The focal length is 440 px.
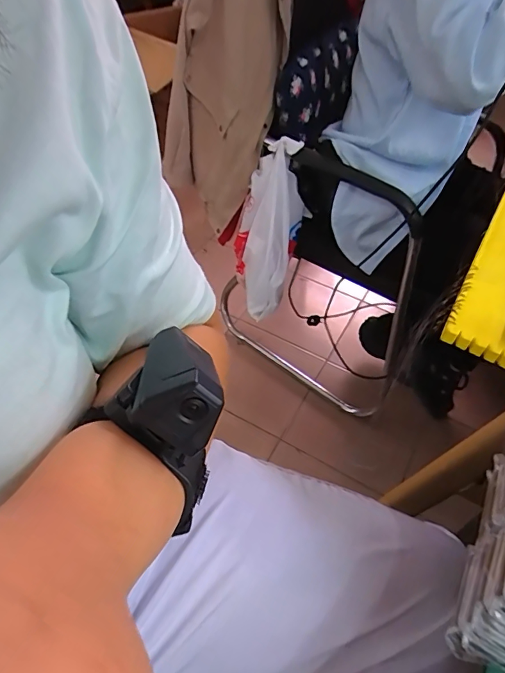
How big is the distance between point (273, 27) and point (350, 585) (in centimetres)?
97.3

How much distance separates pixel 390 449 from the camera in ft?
3.839

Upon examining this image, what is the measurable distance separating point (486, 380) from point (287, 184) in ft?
2.656

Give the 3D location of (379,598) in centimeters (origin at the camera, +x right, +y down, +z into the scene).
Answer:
(10.8, 22.3, 37.2)

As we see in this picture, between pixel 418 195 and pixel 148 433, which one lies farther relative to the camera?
pixel 418 195

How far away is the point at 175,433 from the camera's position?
17.6cm

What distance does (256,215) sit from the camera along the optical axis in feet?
3.316

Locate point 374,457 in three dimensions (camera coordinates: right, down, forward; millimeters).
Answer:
(334, 330, 1194)

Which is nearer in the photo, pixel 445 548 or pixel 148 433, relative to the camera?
pixel 148 433

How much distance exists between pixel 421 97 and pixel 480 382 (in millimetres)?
829

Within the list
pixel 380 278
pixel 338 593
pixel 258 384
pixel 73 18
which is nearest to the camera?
pixel 73 18

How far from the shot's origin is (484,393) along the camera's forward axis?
1.280 meters

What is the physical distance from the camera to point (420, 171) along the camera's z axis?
88.1 cm

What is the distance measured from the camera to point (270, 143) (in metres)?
0.965

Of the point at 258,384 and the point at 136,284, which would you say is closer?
the point at 136,284

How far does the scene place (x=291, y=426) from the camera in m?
1.321

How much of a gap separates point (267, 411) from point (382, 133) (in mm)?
820

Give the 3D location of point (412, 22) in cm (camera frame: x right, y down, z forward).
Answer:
(26.0, -51.2, 71.1)

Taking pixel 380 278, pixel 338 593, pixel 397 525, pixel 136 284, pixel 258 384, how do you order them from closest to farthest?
pixel 136 284
pixel 338 593
pixel 397 525
pixel 380 278
pixel 258 384

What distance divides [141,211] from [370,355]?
1.258 metres

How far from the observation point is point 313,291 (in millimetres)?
1826

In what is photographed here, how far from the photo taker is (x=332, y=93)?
1.061 meters

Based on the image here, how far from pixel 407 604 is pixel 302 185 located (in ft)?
2.946
